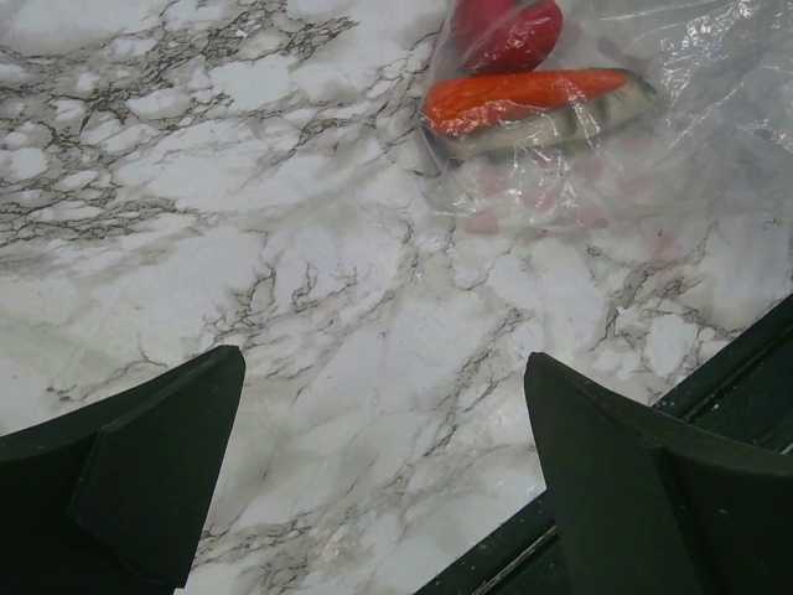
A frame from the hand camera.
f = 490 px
how much to nudge the hand left or right for the orange carrot at (461, 105)
[A] left by 50 millimetres
[B] right by 50 millimetres
B
Depth of the orange carrot at (461, 105) from the viewer?
[A] 498 millimetres
[B] 162 millimetres
[C] 236 millimetres
[D] 343 millimetres
D
